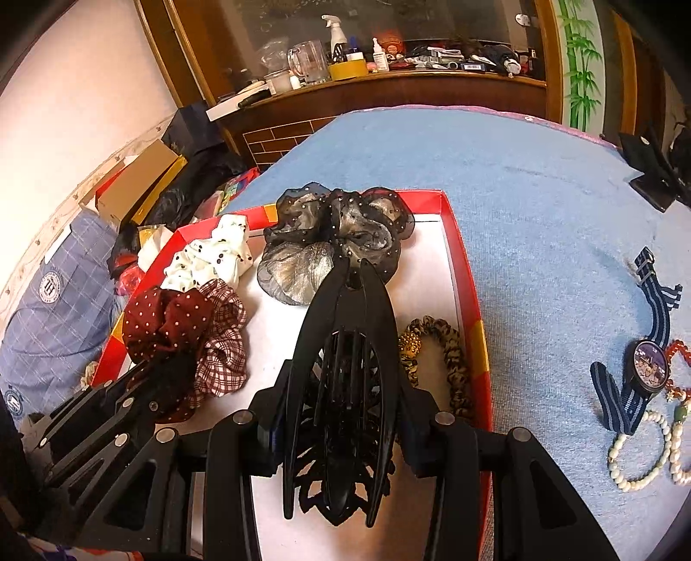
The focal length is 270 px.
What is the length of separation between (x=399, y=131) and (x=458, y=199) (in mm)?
228

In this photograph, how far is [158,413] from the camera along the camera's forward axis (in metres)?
0.101

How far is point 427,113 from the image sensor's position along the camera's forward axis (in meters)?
0.406

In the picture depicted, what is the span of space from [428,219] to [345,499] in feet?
0.628

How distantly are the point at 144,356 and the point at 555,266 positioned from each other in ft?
0.919

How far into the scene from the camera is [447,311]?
0.474 feet

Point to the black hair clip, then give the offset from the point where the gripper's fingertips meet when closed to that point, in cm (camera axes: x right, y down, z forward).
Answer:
[345,367], offset (0.1, -1.0, -2.8)

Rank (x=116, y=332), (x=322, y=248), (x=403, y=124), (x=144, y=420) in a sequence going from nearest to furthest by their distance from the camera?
(x=144, y=420) → (x=322, y=248) → (x=116, y=332) → (x=403, y=124)

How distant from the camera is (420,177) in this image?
251 millimetres

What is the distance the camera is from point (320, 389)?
9.4cm

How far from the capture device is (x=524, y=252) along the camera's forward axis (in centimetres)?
16.1

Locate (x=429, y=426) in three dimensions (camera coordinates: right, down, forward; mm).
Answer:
(28, 41, 74)

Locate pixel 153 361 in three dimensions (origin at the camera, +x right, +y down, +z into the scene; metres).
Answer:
(-0.102, 0.035, 0.115)

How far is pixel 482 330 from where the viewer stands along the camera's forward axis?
0.105m

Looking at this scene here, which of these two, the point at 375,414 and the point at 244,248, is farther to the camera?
the point at 244,248

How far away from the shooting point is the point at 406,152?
0.983 feet

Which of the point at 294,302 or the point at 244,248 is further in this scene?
the point at 244,248

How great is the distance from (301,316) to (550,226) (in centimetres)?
21.8
